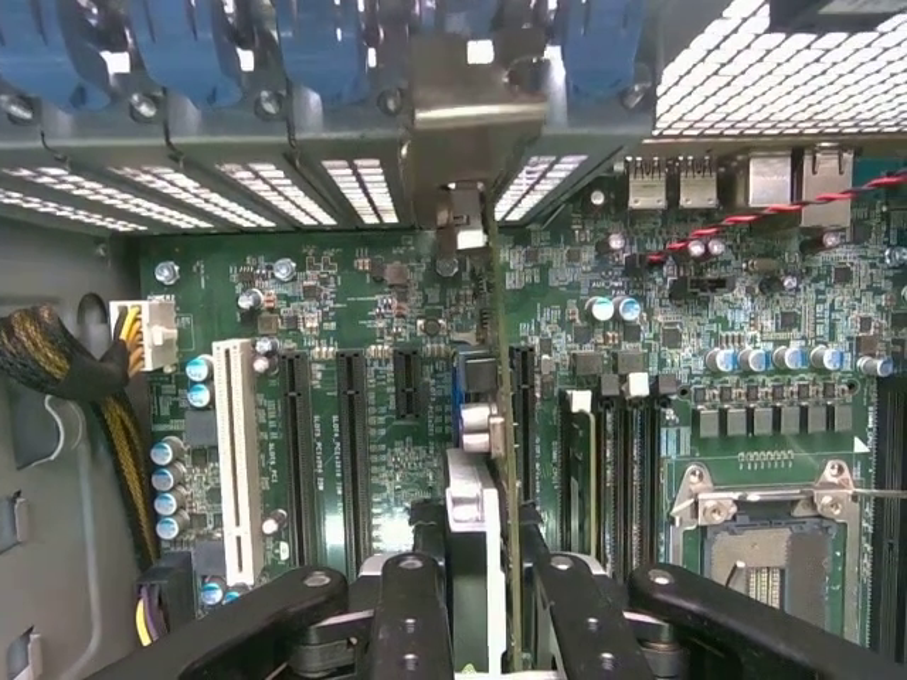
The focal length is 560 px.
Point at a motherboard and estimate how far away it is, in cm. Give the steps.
Location: (695, 388)
Edges: (149, 377), (874, 414)
Size in pixels = √((874 - 149)² + (414 - 377)²) = 726 px
Real size ≈ 27.5 cm
Depth = focal length × real size / size in pixels = 560 × 27.5 / 726 = 21.2 cm
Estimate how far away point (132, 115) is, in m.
0.091
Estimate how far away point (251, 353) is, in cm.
19.8
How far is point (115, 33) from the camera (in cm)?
8.7
